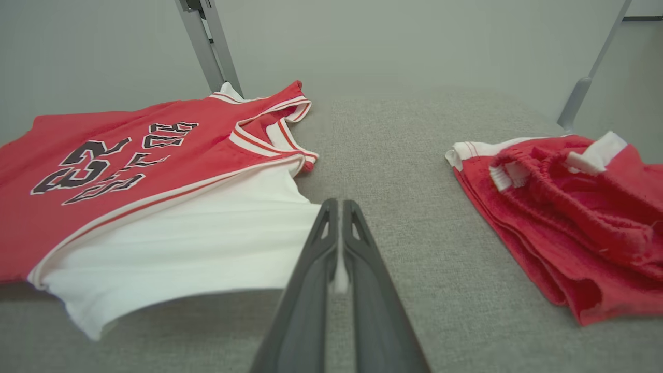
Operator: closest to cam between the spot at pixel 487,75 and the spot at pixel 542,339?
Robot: the spot at pixel 542,339
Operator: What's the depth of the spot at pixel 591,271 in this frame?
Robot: 5.1in
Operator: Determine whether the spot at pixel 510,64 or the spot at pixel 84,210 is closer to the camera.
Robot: the spot at pixel 84,210
